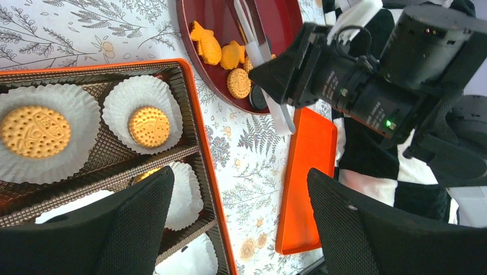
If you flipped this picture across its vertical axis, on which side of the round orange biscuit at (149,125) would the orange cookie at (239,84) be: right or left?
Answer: Left.
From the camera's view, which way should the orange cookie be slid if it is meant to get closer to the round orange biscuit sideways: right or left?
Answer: Left.
